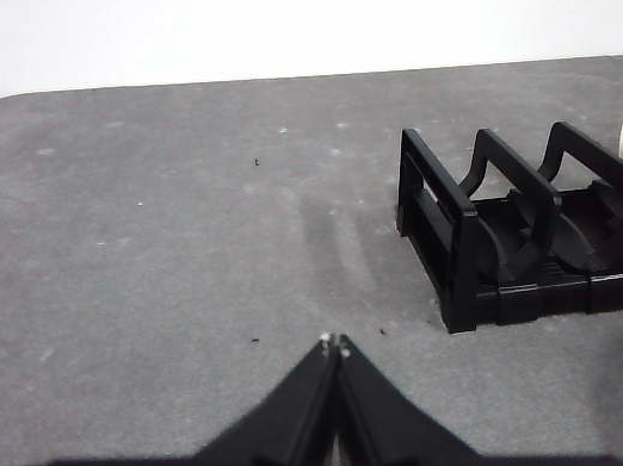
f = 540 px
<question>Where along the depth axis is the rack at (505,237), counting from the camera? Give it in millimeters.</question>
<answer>358 mm</answer>
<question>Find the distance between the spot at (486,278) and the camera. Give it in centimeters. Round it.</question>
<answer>31 cm</answer>
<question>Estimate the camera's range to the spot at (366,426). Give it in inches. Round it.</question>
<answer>3 in</answer>
